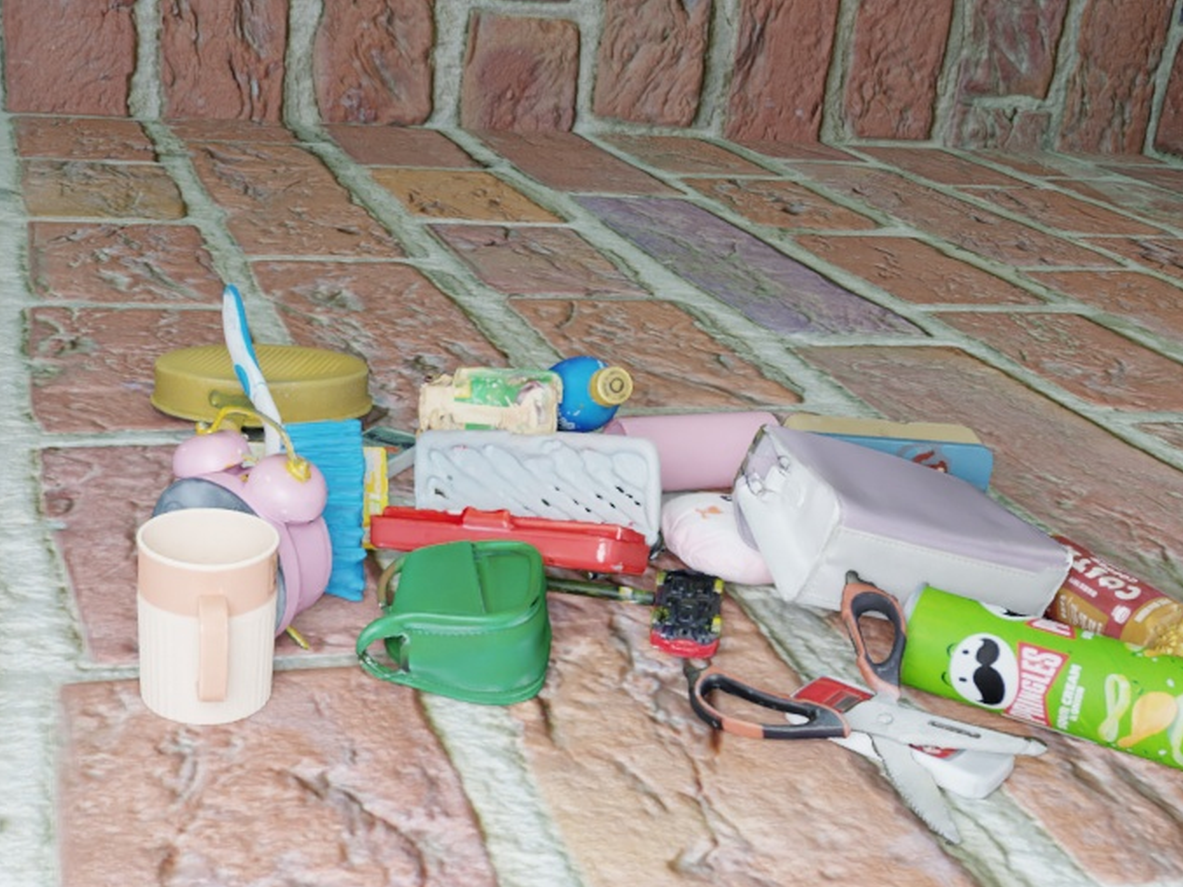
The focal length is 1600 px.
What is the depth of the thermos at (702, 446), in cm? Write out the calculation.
Opposite edges: (604, 431), (778, 423)
Actual size parallel to the image plane ≈ 15.0 cm
Apparent size = √((778 − 604)² + (431 − 423)²) = 174 px
Depth = focal length × actual size / apparent size = 1600 × 15.0 / 174 = 137.9 cm
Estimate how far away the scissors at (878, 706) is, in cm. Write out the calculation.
Opposite edges: (850, 573), (1036, 755)
Actual size parallel to the image plane ≈ 15.8 cm
Apparent size = √((1036 − 850)² + (755 − 573)²) = 260 px
Depth = focal length × actual size / apparent size = 1600 × 15.8 / 260 = 97.2 cm
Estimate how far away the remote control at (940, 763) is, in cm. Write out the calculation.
Opposite edges: (797, 691), (1001, 784)
Actual size parallel to the image plane ≈ 13.8 cm
Apparent size = √((1001 − 797)² + (784 − 691)²) = 224 px
Depth = focal length × actual size / apparent size = 1600 × 13.8 / 224 = 98.6 cm
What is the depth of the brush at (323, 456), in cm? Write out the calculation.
Opposite edges: (228, 286), (362, 598)
Actual size parallel to the image plane ≈ 25.2 cm
Apparent size = √((362 − 228)² + (598 − 286)²) = 340 px
Depth = focal length × actual size / apparent size = 1600 × 25.2 / 340 = 118.6 cm
